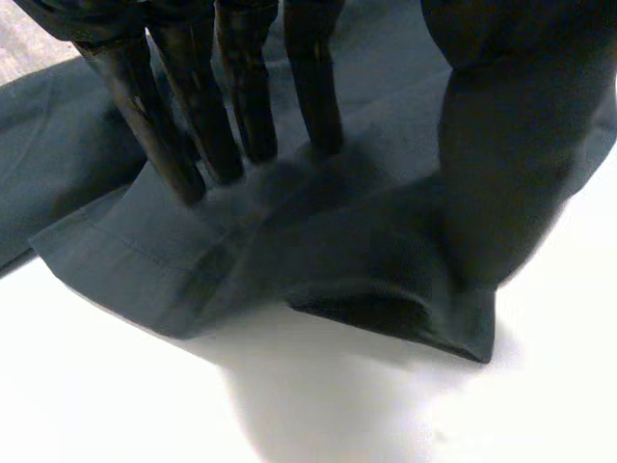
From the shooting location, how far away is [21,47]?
599 millimetres
